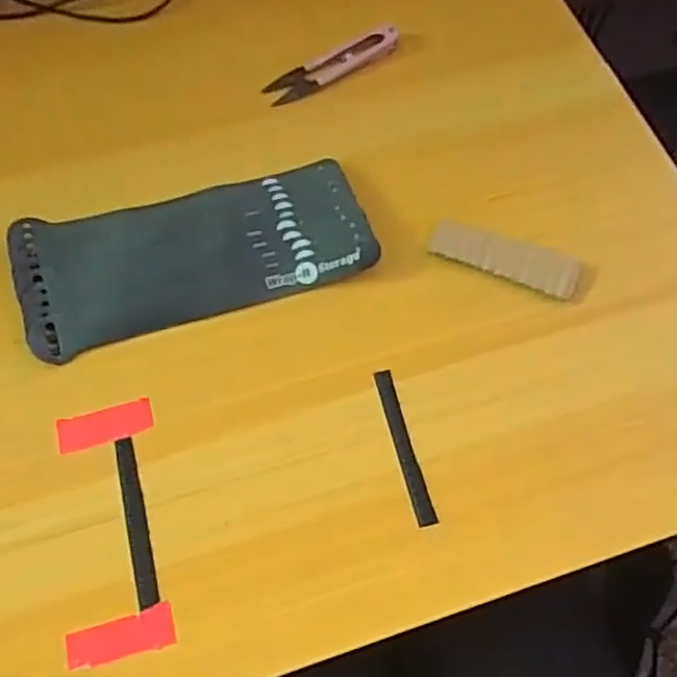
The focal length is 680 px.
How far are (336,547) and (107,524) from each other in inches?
4.46

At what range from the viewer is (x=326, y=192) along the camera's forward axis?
16.04 inches

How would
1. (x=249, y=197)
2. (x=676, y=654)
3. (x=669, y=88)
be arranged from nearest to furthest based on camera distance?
(x=249, y=197) < (x=676, y=654) < (x=669, y=88)

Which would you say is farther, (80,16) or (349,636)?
(80,16)

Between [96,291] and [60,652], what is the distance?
0.19 m

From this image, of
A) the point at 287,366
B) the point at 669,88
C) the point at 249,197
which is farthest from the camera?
the point at 669,88

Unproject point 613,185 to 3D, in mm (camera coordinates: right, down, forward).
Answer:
(168, -93, 413)

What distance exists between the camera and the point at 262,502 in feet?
1.12

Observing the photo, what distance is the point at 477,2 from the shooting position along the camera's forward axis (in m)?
0.48

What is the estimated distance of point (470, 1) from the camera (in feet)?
1.59

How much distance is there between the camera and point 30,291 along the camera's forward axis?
37.9cm

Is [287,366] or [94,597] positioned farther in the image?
[287,366]

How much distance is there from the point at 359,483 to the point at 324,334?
0.09 m

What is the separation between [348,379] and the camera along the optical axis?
14.50 inches

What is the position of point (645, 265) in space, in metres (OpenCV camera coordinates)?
(0.180, -0.043, 0.398)

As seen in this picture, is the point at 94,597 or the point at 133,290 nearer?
the point at 94,597

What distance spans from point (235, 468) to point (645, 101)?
1.13 meters

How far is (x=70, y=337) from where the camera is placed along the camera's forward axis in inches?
14.72

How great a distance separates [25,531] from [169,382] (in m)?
0.10

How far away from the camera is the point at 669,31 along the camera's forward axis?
1.11 m

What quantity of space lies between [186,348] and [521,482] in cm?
19.3

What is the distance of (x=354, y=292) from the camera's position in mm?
386

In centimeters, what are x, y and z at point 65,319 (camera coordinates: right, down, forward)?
(-15.2, -1.1, 37.7)
